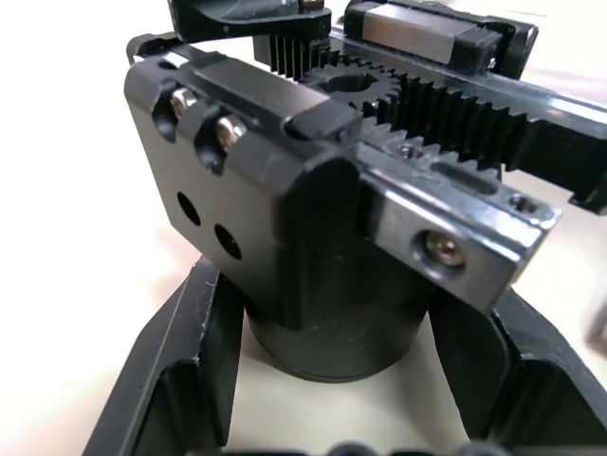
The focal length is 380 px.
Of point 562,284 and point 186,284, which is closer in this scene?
point 186,284

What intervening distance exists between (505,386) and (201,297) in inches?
2.12

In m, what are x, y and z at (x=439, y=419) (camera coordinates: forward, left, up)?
(0.081, -0.030, -0.043)

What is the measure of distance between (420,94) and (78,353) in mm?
95

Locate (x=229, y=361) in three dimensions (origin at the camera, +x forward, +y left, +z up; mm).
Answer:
(72, 14, -26)

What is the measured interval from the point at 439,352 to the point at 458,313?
0.015 meters

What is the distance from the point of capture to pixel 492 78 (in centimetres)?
6.0

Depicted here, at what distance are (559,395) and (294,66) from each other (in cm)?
7.2

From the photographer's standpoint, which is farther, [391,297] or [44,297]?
[44,297]

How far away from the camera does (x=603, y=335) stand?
0.096m

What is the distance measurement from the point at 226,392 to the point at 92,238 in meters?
0.074

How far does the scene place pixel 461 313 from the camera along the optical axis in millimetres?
73

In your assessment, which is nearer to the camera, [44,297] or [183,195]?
[183,195]

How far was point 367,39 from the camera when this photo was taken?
2.74 inches

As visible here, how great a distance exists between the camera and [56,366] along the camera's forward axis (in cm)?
8.8

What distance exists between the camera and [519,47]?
62 mm

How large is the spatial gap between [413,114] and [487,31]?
1.8cm

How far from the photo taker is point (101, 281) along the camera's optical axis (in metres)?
0.105

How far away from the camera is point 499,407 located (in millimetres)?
63

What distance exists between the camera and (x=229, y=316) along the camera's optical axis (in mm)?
73

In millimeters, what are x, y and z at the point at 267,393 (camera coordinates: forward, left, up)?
(84, 8, -38)
